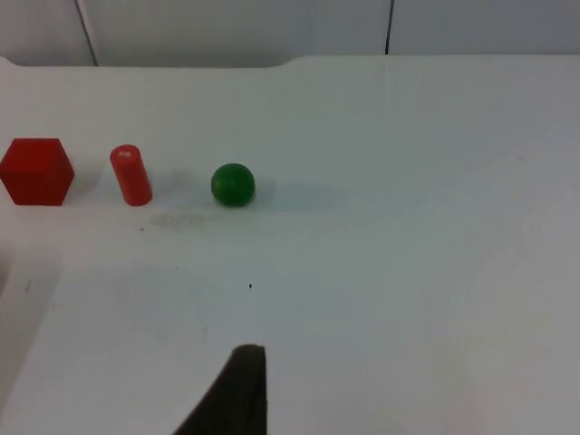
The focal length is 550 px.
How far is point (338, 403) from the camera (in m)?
0.431
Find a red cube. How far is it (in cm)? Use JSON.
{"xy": [35, 170], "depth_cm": 54.0}
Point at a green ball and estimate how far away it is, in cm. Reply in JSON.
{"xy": [232, 184], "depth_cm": 54.5}
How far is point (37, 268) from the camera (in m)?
0.524
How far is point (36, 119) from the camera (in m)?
0.674
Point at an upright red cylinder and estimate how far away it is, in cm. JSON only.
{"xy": [132, 175], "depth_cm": 54.1}
